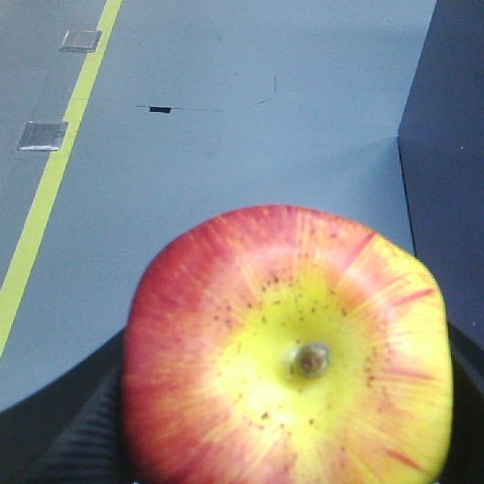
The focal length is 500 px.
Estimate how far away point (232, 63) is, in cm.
165.4
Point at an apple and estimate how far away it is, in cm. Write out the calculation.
Position in the image: (287, 350)
Edges: (125, 344), (448, 344)
Span in pixels = 448 - 125 = 323 px
Actual span ~ 6.5 cm
Distance = focal length * actual span / span in pixels = 500 * 6.5 / 323 = 10.1 cm
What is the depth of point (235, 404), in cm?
9.1
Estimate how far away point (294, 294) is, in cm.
9.9
